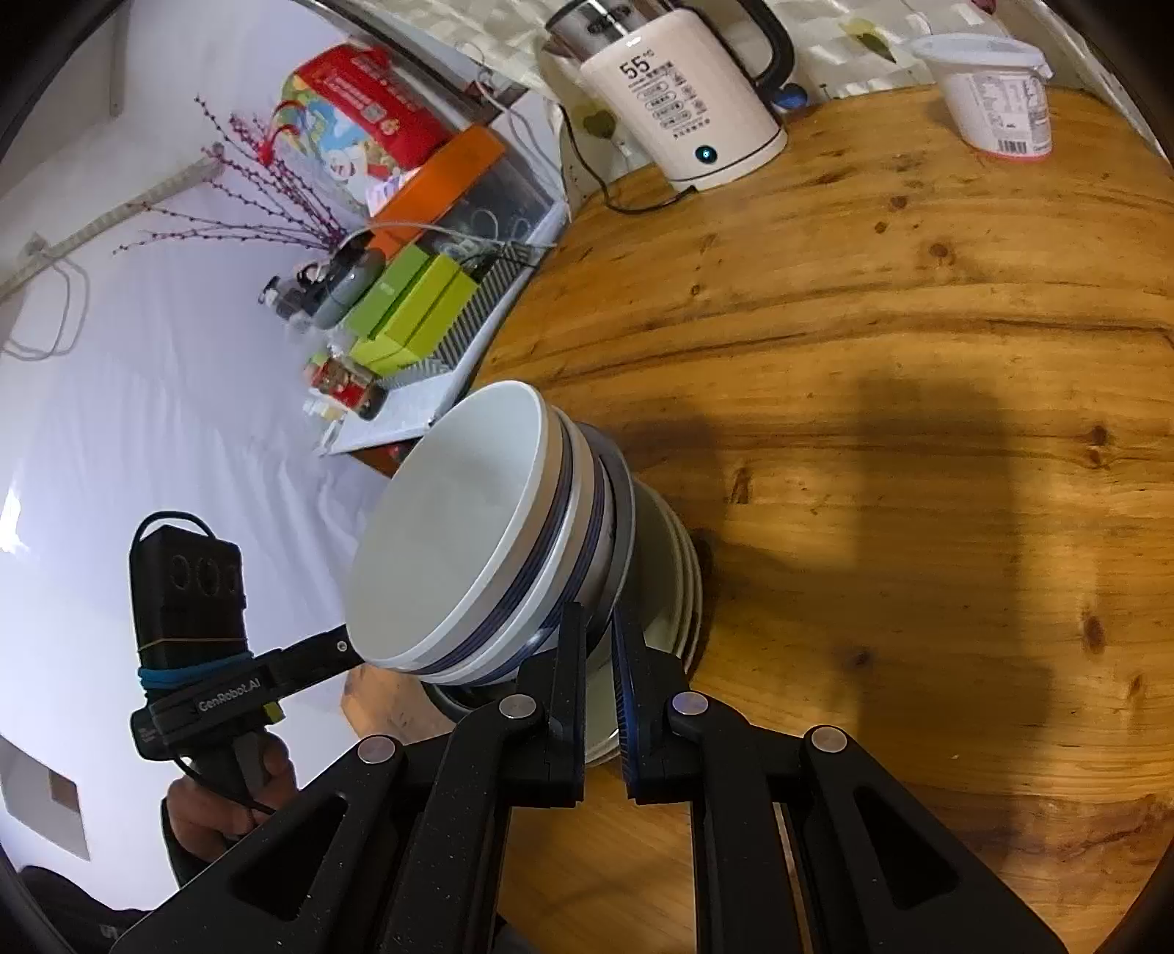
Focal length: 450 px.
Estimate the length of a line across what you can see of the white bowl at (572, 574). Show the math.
Actual size ~ 7.7 cm
Edge pixels: (486, 684), (597, 461)
Size in pixels = sqrt((597 - 486)**2 + (684 - 461)**2) = 249 px
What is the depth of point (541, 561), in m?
0.119
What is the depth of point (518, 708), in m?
0.076
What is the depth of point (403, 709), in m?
0.295
